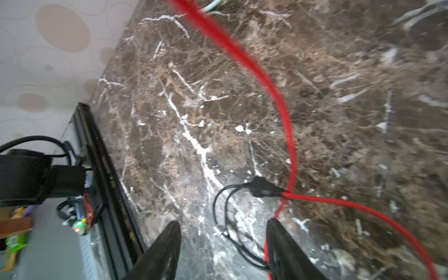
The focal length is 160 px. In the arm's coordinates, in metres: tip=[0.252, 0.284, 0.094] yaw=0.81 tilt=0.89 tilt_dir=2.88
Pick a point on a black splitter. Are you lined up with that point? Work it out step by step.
Black splitter: pixel (263, 187)
Where the gripper would land if lowered vertically: (262, 210)
Gap right in the image ≈ 0.003 m
Gap up in the image ≈ 0.020 m
Image right, in the arm's axes = (cos(yaw), sin(yaw)) = (cos(0.81), sin(0.81)) = (0.689, 0.724)
Image up, in the arm's axes = (-sin(yaw), cos(yaw)) = (-0.724, 0.689)
Move = gap right × image right + gap up × image up = 0.003 × (0.689, 0.724) + 0.020 × (-0.724, 0.689) = (-0.012, 0.016) m
Target = tip + move = (0.252, 0.284) + (-0.012, 0.016) = (0.240, 0.300) m
Distance to move = √((-0.012)² + 0.016²) = 0.02000 m
Lined up (within 0.02 m)? 0.02000 ≥ 0.02, so no
